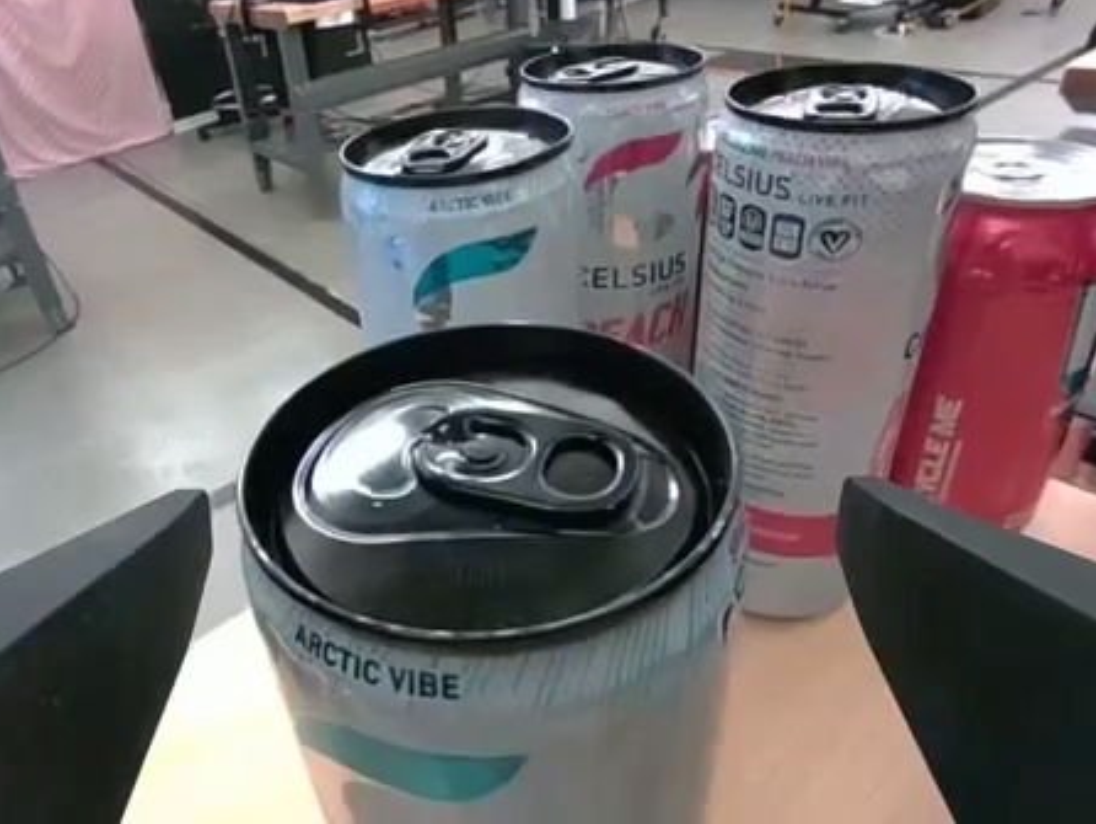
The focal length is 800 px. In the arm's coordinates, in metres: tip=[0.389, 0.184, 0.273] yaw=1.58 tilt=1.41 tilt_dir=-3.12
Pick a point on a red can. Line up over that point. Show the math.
Red can: pixel (1045, 229)
Where the gripper would land: (508, 526)
Offset right in the picture ≈ 0.146 m
Offset up in the picture ≈ 0.112 m
Picture right, in the arm's axes = (cos(yaw), sin(yaw)) = (cos(1.58), sin(1.58)) = (-0.009, 1.000)
Picture up, in the arm's axes = (-sin(yaw), cos(yaw)) = (-1.000, -0.009)
Move = offset right × picture right + offset up × picture up = 0.146 × (-0.009, 1.000) + 0.112 × (-1.000, -0.009) = (-0.113, 0.145) m
Target = tip + move = (0.389, 0.184) + (-0.113, 0.145) = (0.276, 0.329) m
Distance to move = √((-0.113)² + 0.145²) = 0.184 m
Lined up to begin with (within 0.02 m)? 0.184 ≥ 0.02, so no
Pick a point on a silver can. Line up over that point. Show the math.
Silver can: pixel (460, 185)
Where the gripper would land: (508, 526)
Offset right in the picture ≈ -0.003 m
Offset up in the picture ≈ 0.077 m
Picture right, in the arm's axes = (cos(yaw), sin(yaw)) = (cos(1.58), sin(1.58)) = (-0.009, 1.000)
Picture up, in the arm's axes = (-sin(yaw), cos(yaw)) = (-1.000, -0.009)
Move = offset right × picture right + offset up × picture up = -0.003 × (-0.009, 1.000) + 0.077 × (-1.000, -0.009) = (-0.077, -0.004) m
Target = tip + move = (0.389, 0.184) + (-0.077, -0.004) = (0.312, 0.180) m
Distance to move = √((-0.077)² + (-0.004)²) = 0.077 m
Lined up to begin with (within 0.02 m)? 0.077 ≥ 0.02, so no
